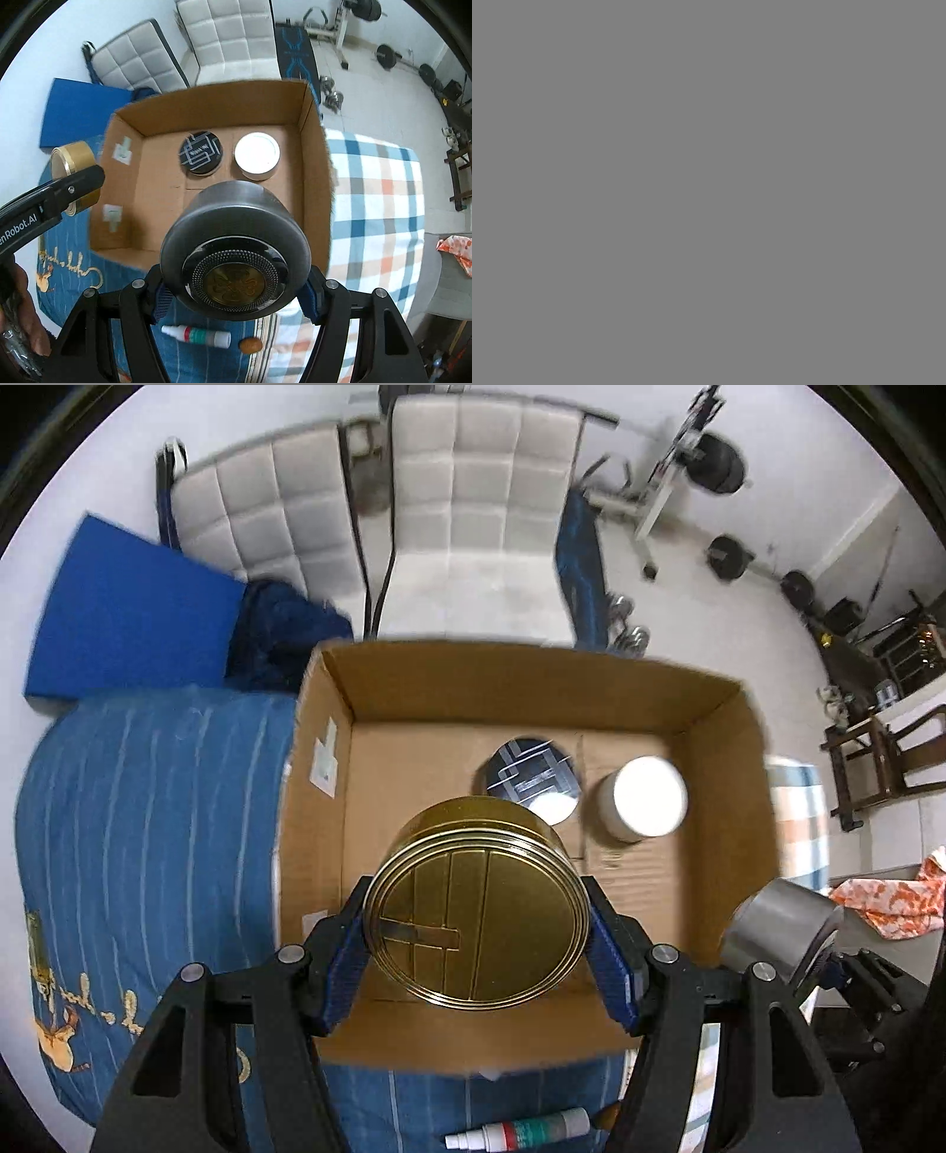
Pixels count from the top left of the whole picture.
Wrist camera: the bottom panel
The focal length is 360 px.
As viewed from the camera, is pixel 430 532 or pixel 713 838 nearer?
pixel 713 838

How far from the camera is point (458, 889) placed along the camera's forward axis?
3.57 inches

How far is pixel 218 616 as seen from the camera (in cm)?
51.9

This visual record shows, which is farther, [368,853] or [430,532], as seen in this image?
[430,532]

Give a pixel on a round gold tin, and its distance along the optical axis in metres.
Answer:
(476, 910), 0.091 metres

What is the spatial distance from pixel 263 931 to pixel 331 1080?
154 mm

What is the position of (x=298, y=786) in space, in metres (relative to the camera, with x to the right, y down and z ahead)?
(-0.107, 0.000, 0.201)

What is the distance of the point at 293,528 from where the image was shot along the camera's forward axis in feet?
1.71

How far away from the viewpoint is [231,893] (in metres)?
0.26

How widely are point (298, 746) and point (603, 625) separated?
3.990 feet

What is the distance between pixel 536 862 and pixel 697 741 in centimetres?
30.1

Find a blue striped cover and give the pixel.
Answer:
(148,811)

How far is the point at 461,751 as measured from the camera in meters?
0.31

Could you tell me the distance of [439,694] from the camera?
0.27 m

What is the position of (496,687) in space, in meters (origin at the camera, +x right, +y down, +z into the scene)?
(0.016, -0.073, 0.263)

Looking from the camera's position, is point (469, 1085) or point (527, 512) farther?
point (527, 512)

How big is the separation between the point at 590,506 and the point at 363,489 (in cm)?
107.7

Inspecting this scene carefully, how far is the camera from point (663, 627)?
4.316 feet

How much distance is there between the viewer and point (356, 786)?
0.966 ft

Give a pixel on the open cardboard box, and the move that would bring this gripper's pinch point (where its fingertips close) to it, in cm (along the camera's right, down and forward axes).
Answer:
(727, 811), offset (22.3, -1.2, 13.3)
